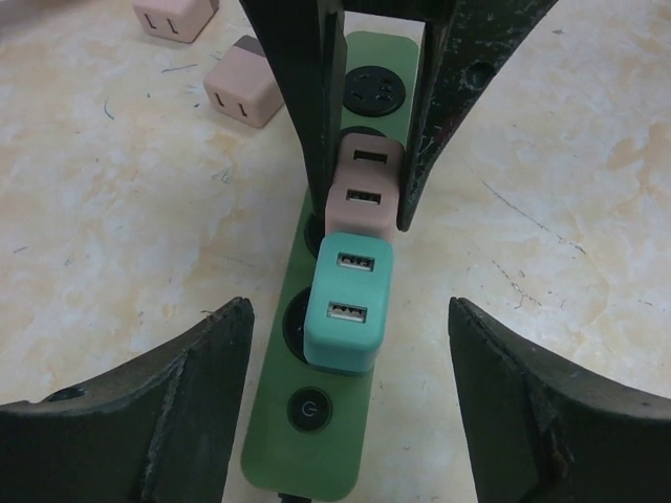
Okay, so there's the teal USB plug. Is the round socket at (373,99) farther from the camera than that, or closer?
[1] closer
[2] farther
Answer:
2
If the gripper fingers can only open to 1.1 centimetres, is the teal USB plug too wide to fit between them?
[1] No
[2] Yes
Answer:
2
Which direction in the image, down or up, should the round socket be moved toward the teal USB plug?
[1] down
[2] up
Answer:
1
